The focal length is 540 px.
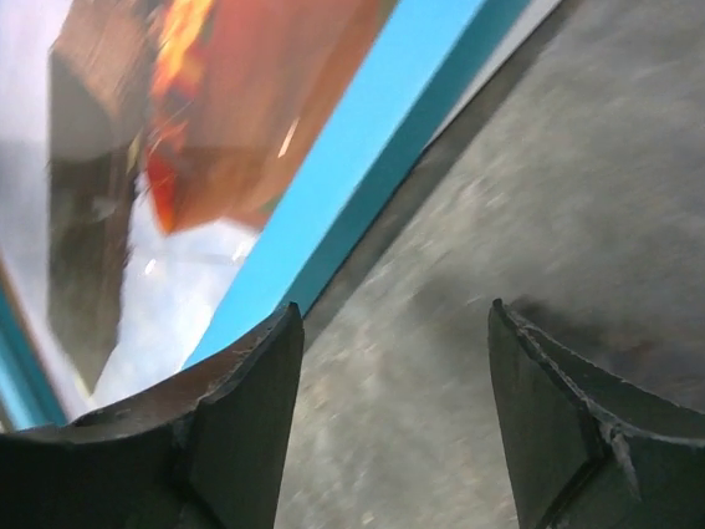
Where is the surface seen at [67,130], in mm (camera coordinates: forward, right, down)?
(290, -147, -70)

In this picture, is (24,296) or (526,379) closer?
(526,379)

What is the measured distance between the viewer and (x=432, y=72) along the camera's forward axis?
128 mm

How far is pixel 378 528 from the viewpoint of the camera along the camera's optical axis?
0.192 m

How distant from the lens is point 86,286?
0.984 feet

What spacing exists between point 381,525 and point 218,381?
0.127m

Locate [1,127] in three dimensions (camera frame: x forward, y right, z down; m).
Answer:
(0.347, -0.214, -0.084)

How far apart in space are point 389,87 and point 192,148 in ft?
0.374

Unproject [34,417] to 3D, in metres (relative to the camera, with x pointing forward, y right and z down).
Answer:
(0.328, -0.183, 0.088)

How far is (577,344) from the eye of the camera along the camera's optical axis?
13.7 centimetres

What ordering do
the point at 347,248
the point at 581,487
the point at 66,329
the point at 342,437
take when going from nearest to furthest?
the point at 581,487
the point at 347,248
the point at 342,437
the point at 66,329

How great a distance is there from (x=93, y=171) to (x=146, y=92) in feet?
0.201

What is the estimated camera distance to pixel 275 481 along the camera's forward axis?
125mm

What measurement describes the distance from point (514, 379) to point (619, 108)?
0.227ft

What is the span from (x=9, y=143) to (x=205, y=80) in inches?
7.92

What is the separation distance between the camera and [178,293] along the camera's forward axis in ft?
0.798

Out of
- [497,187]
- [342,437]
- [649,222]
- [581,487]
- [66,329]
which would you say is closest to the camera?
[581,487]

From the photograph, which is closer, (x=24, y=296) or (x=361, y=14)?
(x=361, y=14)

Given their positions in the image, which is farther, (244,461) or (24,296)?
(24,296)

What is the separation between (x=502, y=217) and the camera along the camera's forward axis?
146 mm

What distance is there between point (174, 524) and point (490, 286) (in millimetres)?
105

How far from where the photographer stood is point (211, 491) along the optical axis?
0.273ft

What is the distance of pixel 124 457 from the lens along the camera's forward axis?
2.30 inches
